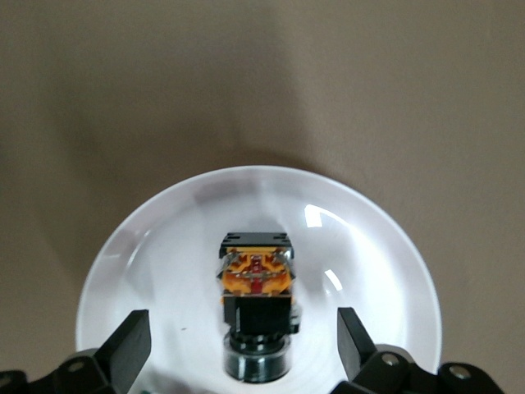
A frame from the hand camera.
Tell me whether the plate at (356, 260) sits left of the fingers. Nope.
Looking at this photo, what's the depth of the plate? 6.6 inches.
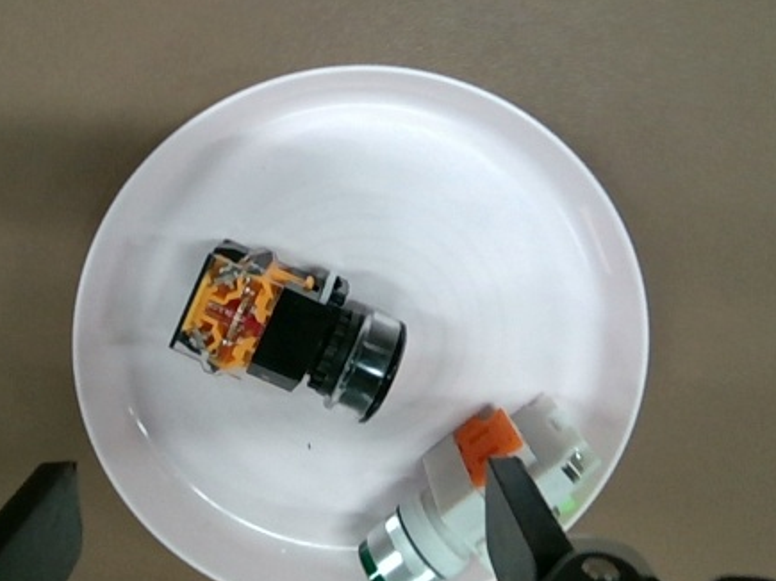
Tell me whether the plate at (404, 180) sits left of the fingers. Nope.
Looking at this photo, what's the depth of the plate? 8.9 inches.
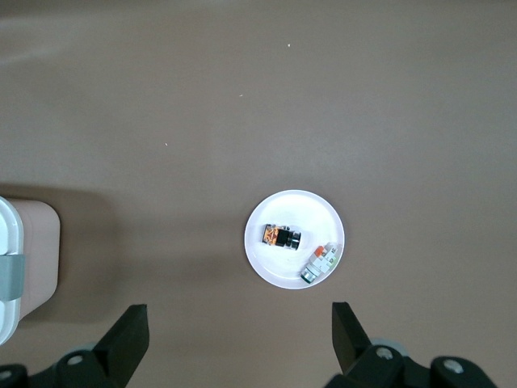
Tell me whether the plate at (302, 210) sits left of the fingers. Nope.
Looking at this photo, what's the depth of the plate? 23.0 inches.
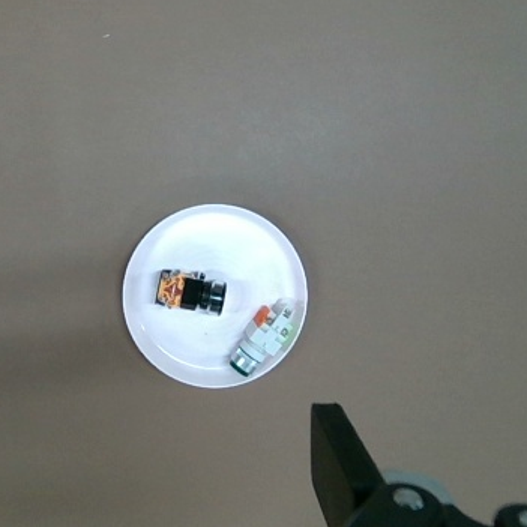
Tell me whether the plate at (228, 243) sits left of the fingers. Nope.
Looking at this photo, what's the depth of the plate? 23.2 inches.
